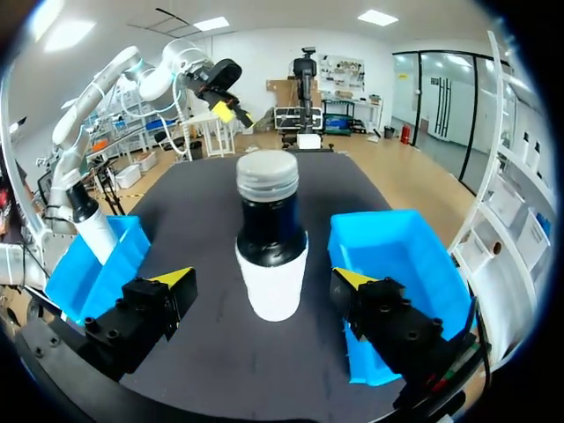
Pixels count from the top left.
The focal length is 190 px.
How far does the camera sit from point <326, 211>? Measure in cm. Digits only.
38.3

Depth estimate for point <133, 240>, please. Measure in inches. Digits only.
10.2

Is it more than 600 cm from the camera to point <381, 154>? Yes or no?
No.

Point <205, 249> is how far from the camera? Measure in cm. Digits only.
31.3

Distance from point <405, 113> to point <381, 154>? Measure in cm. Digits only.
202.1

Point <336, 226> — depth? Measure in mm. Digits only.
249

